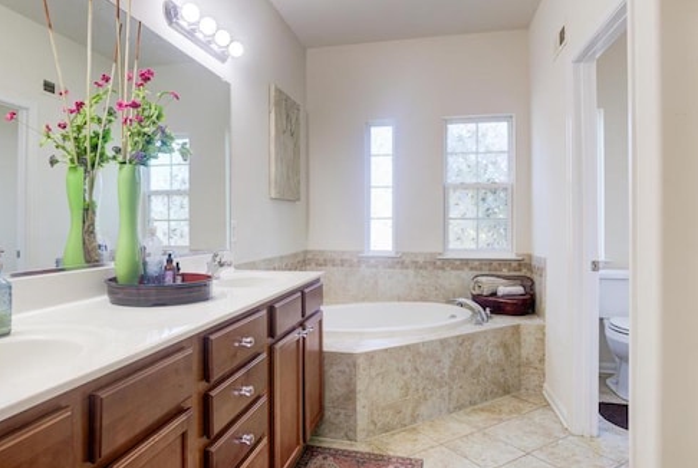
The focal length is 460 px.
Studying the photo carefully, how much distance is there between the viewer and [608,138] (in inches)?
141

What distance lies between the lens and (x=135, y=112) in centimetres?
157

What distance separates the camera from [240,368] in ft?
4.62

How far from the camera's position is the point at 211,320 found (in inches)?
47.7

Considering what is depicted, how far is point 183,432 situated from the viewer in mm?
1099

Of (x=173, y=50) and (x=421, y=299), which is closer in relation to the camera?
(x=173, y=50)

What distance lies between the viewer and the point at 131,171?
4.87 feet

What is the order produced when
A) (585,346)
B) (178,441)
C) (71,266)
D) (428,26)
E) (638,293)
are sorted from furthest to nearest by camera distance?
(428,26) > (585,346) > (638,293) > (71,266) > (178,441)

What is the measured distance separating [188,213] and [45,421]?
4.75 ft

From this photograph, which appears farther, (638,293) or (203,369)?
(638,293)

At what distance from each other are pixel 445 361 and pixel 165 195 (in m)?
1.87

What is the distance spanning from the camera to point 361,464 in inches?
87.5

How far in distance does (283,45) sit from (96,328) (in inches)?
111

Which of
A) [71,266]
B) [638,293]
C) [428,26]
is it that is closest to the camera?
[71,266]

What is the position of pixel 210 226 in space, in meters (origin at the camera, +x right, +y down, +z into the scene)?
(-0.70, -0.04, 2.27)

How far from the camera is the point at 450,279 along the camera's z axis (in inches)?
148

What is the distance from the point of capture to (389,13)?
3.29 m

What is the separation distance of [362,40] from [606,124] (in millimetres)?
1990

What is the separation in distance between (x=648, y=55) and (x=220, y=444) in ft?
5.96

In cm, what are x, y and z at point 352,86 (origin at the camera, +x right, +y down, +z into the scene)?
(2, -125, 388)

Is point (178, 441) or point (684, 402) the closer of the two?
point (178, 441)

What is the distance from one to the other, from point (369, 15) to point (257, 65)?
0.98 meters

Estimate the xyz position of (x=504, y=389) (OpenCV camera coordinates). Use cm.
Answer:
(100, 101, 313)
